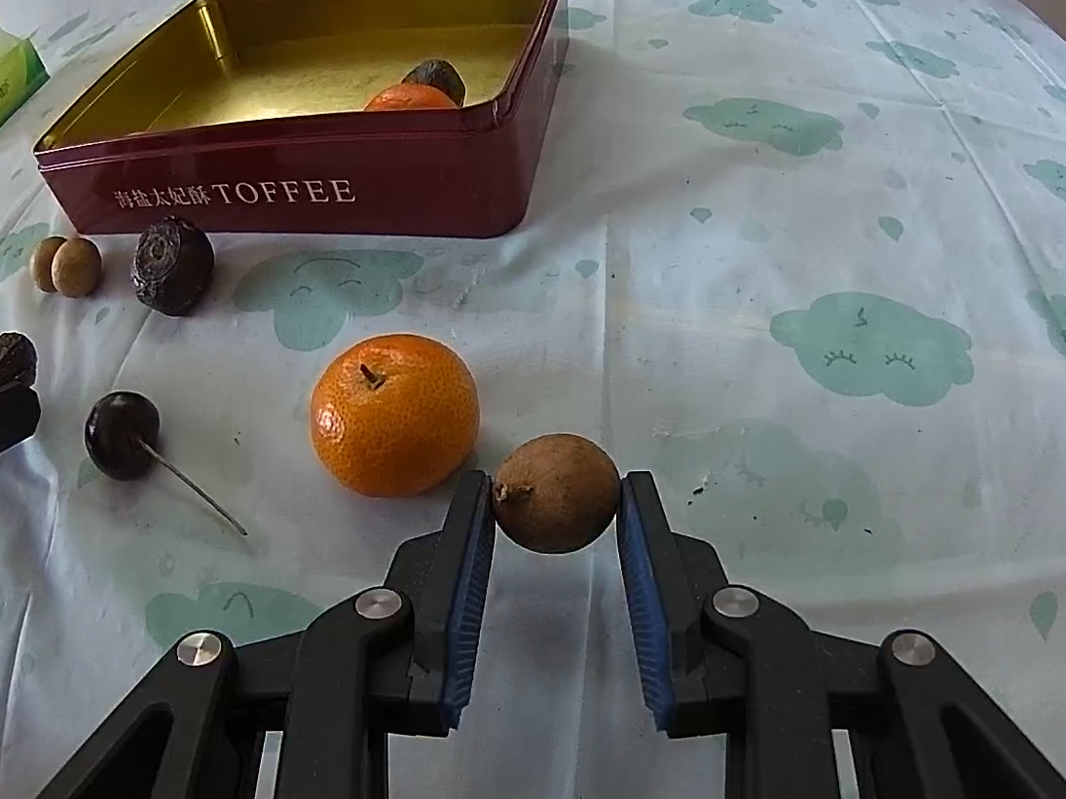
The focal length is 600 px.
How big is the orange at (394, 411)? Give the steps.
True size ~ 3.9 cm
Opposite edges: (394, 334), (394, 496)
Size in pixels = 496 - 334 = 162 px
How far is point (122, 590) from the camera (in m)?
0.128
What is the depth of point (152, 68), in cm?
26.6
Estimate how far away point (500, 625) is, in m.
0.128
